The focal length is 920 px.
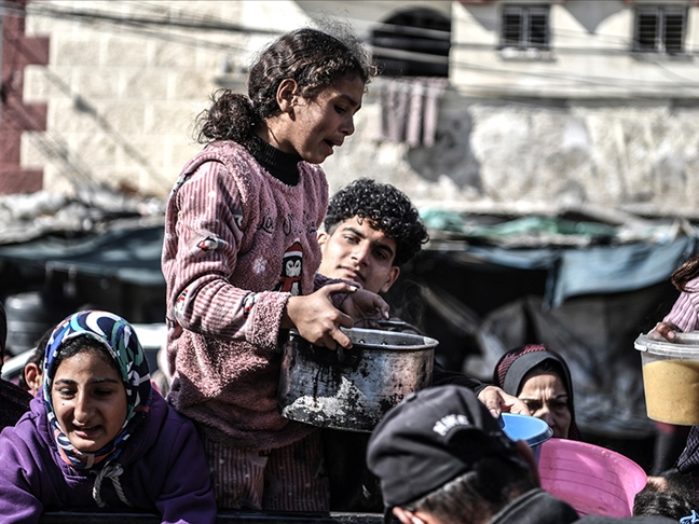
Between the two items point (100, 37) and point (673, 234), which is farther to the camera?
point (100, 37)

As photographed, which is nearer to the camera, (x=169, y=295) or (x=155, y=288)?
(x=169, y=295)

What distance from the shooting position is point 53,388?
250 cm

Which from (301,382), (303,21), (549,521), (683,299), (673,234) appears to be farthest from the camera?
(303,21)

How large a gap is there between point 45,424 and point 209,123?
0.96 metres

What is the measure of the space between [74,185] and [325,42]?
13.4 m

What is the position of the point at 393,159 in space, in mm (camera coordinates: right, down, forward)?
(695, -1640, 14700)

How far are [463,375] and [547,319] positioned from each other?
968cm

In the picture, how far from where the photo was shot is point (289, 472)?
2.70 metres

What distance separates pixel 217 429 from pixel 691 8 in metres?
13.6

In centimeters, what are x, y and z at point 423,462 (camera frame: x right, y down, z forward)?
(13, 36, 165)

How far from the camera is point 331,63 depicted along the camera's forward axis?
2539mm

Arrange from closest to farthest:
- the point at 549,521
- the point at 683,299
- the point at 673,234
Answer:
the point at 549,521 < the point at 683,299 < the point at 673,234

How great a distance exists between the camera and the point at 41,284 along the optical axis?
13.8m

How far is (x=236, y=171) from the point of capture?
246 centimetres

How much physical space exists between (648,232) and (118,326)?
11125 mm

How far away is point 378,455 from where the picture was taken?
170 centimetres

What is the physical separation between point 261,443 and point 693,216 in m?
12.7

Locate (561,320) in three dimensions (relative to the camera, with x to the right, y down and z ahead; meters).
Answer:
(2.79, 0.77, 12.19)

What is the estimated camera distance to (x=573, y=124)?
14.3 meters

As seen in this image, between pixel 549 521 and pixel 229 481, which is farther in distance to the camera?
pixel 229 481

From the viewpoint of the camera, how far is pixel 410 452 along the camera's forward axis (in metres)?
1.66

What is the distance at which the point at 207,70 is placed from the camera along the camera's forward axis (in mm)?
14655
